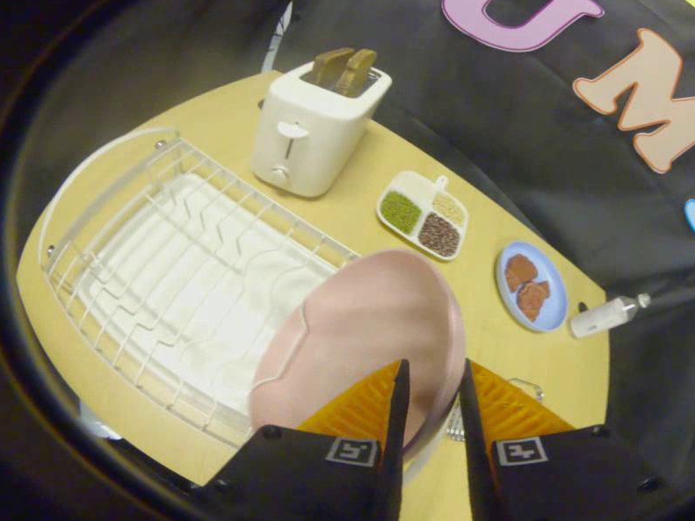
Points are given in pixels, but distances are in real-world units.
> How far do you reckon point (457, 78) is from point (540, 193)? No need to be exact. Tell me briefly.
The straight-line distance between point (457, 78) and point (540, 193) is 417 millimetres.
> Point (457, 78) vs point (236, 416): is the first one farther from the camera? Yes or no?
yes
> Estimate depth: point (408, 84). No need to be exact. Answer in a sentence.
In this image, the depth of point (408, 84) is roughly 607 millimetres.
